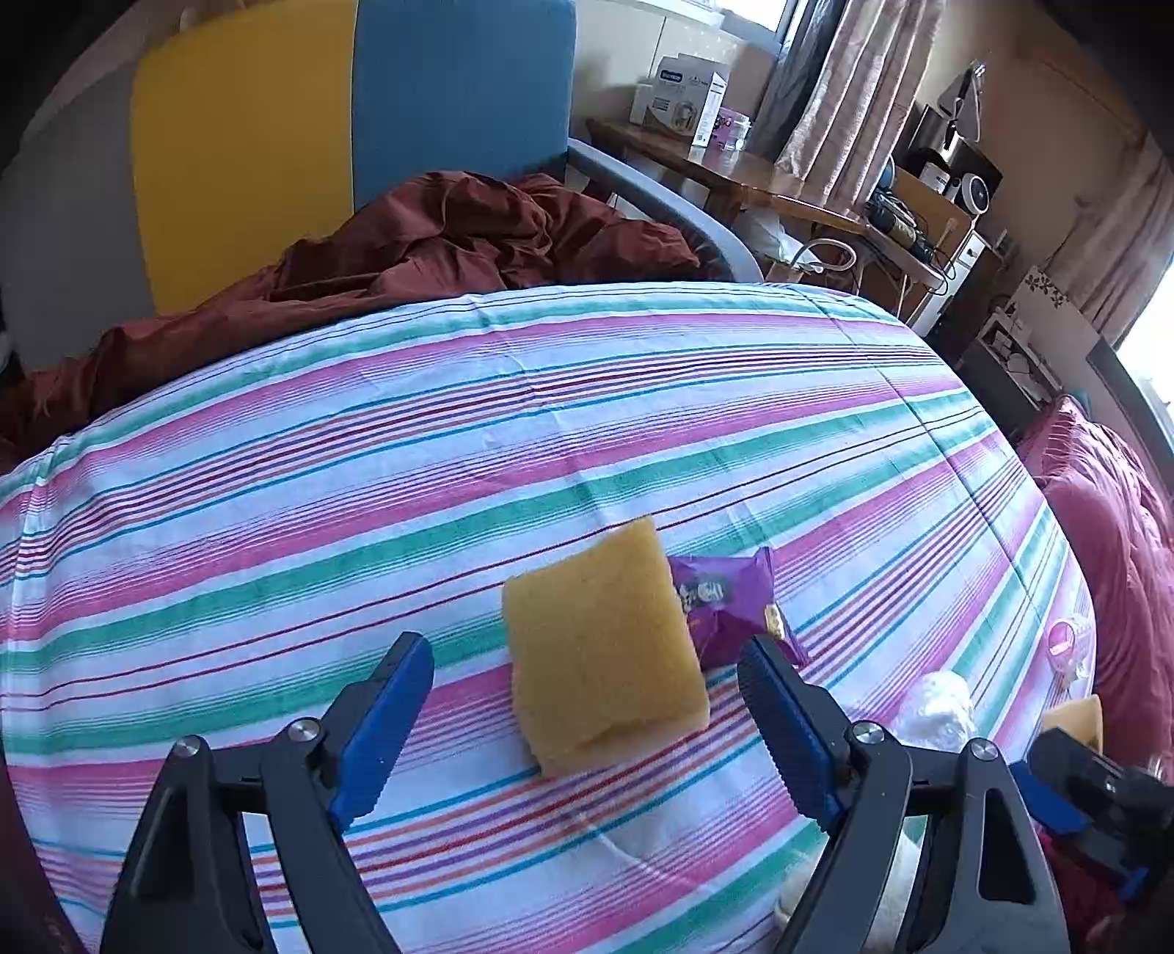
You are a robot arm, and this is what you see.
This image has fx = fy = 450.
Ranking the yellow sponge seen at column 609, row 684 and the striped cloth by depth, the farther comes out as the striped cloth.
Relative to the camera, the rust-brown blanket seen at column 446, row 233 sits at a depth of 14.3 inches.
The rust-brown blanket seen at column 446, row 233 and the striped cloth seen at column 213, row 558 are 14.3 inches apart.
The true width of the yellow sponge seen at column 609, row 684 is 2.1 inches.
